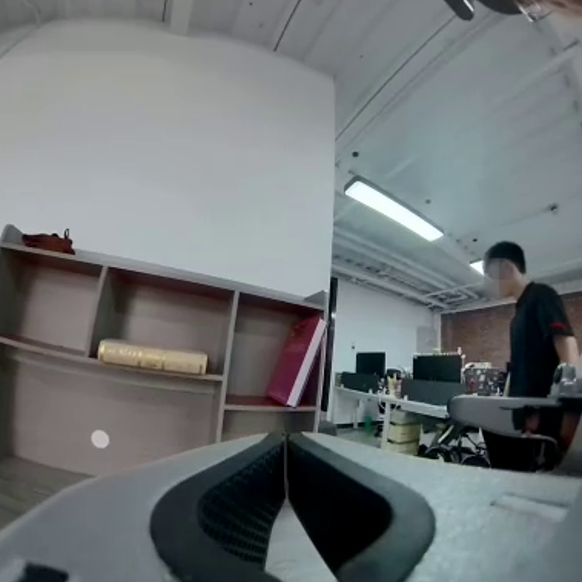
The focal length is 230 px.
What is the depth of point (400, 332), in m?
4.848
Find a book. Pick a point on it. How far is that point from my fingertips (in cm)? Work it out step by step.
Where the fingertips would meet: at (300, 428), depth: about 11.0 cm
Book: at (297, 361), depth: about 60.2 cm
Ahead = object depth - fingertip depth = 60.2 - 11.0 = 49.2 cm
Right of the fingertips: about 2.5 cm
Down from the fingertips: about 5.2 cm
Distance = sqrt(ahead^2 + right^2 + down^2) = sqrt(49.2^2 + 2.5^2 + 5.2^2) = 49.5 cm
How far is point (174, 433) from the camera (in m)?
0.561
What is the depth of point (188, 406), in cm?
58.4
